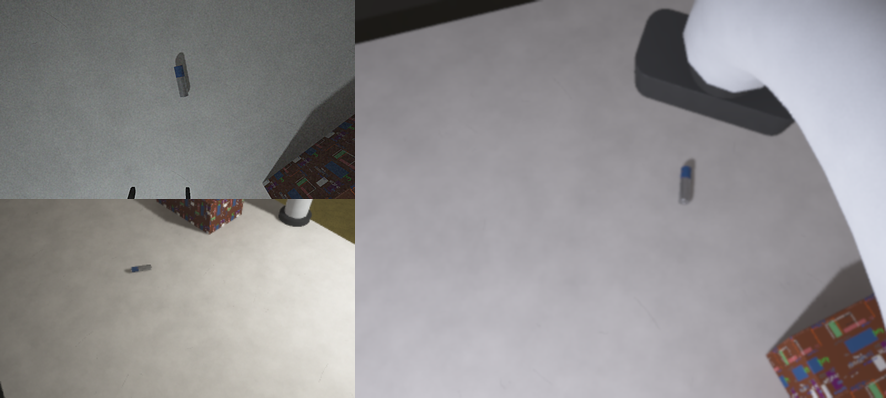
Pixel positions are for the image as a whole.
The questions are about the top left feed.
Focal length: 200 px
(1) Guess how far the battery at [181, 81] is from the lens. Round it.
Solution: 31 cm
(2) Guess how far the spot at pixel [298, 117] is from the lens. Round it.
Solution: 32 cm
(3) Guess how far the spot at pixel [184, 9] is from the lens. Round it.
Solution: 30 cm
